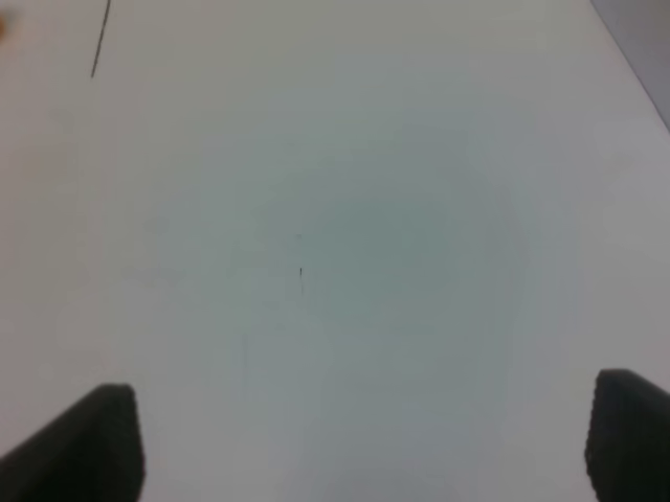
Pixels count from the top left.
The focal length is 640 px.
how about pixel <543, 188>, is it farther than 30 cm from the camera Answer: yep
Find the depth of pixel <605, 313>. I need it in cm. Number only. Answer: 42.8
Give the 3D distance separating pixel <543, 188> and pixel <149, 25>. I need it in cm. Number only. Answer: 40.1
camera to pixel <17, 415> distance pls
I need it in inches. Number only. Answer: 14.6
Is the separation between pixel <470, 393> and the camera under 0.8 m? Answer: yep
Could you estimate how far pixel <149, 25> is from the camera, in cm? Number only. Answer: 62.1
